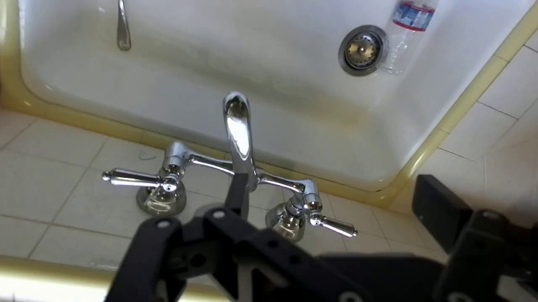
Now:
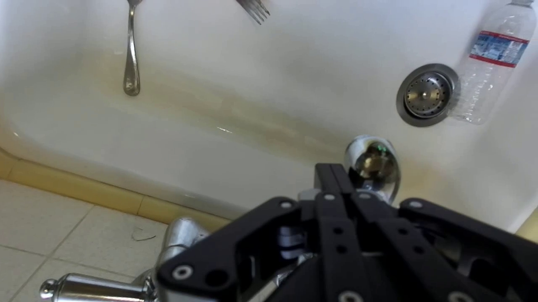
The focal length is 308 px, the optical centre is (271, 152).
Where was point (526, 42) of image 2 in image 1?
[431, 11]
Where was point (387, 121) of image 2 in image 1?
[331, 71]
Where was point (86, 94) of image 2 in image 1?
[88, 50]
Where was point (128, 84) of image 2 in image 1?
[122, 42]
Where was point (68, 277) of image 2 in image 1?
[116, 170]
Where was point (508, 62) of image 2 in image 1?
[418, 27]
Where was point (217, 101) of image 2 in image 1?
[194, 55]
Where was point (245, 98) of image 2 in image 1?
[217, 53]
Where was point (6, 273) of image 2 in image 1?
[65, 176]
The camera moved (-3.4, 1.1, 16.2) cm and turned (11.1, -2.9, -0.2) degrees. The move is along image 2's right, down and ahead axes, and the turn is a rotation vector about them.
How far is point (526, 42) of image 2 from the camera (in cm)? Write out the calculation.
Same point in image 1: (431, 11)
Lens distortion: small
With the camera's turn undone = (431, 11) rotated by (-11.1, 2.9, 0.2) degrees = (440, 76)
Disparity in x = 440 - 526 = -86 px
Pixels from centre = 440 - 271 = 169 px
Depth = (focal length · move right - pixels from centre · move ahead) / disparity = (308 · (-3.4) - 169 · 16.2) / (-86) = (-1047.2 - 2737.8) / (-86) = -3785 / (-86) = 44.0 cm
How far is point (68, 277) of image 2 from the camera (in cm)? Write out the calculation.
Same point in image 1: (116, 170)
Lens distortion: small
With the camera's turn undone = (116, 170) rotated by (-11.1, 2.9, 0.2) degrees = (131, 230)
Disparity in x = 131 - 68 = 63 px
Pixels from centre = 131 - 271 = -140 px
Depth = (focal length · move right - pixels from centre · move ahead) / disparity = (308 · (-3.4) - (-140) · 16.2) / 63 = (-1047.2 - (-2268)) / 63 = 1220.8 / 63 = 19.4 cm
